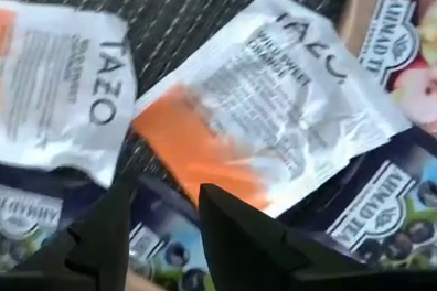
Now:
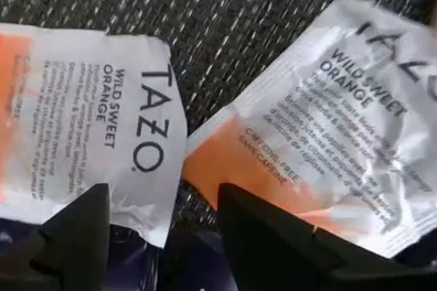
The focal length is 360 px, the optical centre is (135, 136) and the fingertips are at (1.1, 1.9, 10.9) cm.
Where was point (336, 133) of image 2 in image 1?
[258, 98]
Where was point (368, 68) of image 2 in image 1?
[283, 47]
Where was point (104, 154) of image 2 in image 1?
[67, 108]
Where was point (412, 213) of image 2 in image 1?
[313, 165]
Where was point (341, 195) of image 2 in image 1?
[259, 148]
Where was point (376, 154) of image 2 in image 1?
[288, 116]
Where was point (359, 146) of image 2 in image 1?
[275, 109]
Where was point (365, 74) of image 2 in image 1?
[282, 52]
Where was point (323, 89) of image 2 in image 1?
[250, 63]
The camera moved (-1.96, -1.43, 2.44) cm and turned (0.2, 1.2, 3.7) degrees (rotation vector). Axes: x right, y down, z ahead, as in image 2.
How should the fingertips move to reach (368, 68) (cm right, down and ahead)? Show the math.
Same point in image 1: (283, 47)
Lens distortion: small
With the camera's turn undone = (283, 47) rotated by (-0.2, -1.2, -3.7) degrees = (268, 40)
Shift in x = 268 - 368 = -100 px
Pixels from centre = 268 - 135 = 133 px
Depth = (focal length × move right - pixels from centre × move ahead) / shift = (360 × (-1.96) - 133 × 2.44) / (-100) = (-705.6 - 324.52) / (-100) = -1030.12 / (-100) = 10.3 cm
Right of the camera = (x - centre x) × depth / focal length = (368 - 135) × 10.3 / 360 = 6.7 cm
Down from the camera = (y - centre y) × depth / focal length = (68 - 136) × 10.3 / 360 = -1.9 cm
From the fingertips = (right, down, depth) - fingertips = (6.7, -1.9, 10.3) - (1.1, 1.9, 10.9) = (5.6, -3.8, -0.6) cm
Between the fingers? no
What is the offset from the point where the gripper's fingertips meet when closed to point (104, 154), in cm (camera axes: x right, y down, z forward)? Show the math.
Same point in image 1: (67, 108)
Lens distortion: small
With the camera's turn undone = (67, 108) rotated by (-0.2, -1.2, -3.7) degrees = (58, 114)
Shift in x = 58 - 104 = -46 px
Pixels from centre = 58 - 135 = -77 px
Depth = (focal length × move right - pixels from centre × move ahead) / shift = (360 × (-1.96) - (-77) × 2.44) / (-46) = (-705.6 - (-187.88)) / (-46) = -517.72 / (-46) = 11.3 cm
Right of the camera = (x - centre x) × depth / focal length = (104 - 135) × 11.3 / 360 = -1.0 cm
Down from the camera = (y - centre y) × depth / focal length = (154 - 136) × 11.3 / 360 = 0.6 cm
From the fingertips = (right, down, depth) - fingertips = (-1.0, 0.6, 11.3) - (1.1, 1.9, 10.9) = (-2.1, -1.3, 0.4) cm
Between the fingers? maybe
